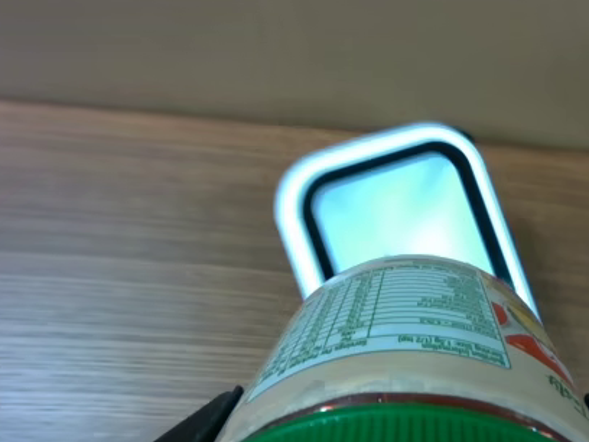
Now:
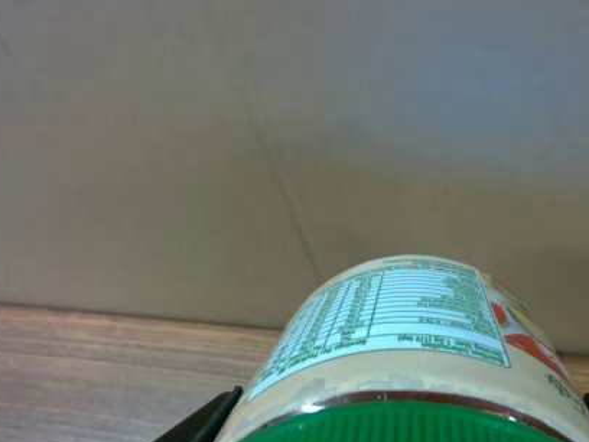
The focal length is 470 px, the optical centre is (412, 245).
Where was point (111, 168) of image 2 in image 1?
out of view
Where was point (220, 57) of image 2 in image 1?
out of view
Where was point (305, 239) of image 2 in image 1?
[258, 9]
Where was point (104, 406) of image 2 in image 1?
[38, 189]
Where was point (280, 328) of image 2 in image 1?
[217, 117]
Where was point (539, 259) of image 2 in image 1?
[477, 42]
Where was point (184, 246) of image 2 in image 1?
[115, 12]
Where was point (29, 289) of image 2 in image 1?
out of view
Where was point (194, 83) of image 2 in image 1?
out of view
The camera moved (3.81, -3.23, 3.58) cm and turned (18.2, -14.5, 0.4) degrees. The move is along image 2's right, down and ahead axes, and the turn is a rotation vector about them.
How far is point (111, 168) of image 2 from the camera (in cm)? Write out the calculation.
Match in image 1: out of view, so can't triangulate
Depth by eye ≈ 20.7 cm
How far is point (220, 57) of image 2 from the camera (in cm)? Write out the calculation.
Match in image 1: out of view, so can't triangulate
Depth by eye ≈ 15.7 cm
